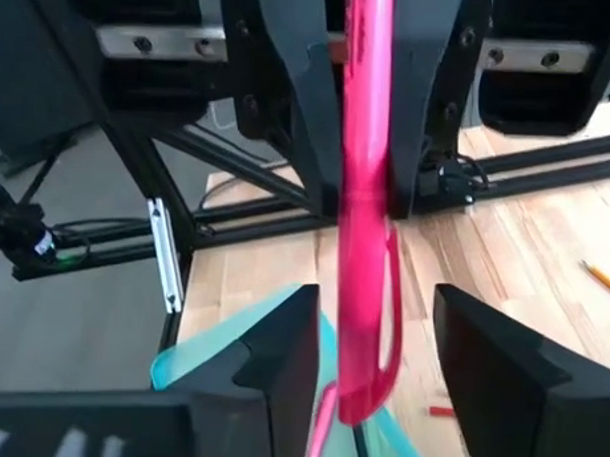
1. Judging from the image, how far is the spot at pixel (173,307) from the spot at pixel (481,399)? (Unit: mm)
568 mm
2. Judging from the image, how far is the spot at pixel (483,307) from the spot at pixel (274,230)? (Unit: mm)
578 mm
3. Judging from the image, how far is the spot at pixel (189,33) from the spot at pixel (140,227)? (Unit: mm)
632 mm
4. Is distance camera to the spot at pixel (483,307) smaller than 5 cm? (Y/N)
N
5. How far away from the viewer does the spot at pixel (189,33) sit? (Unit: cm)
13.0 cm
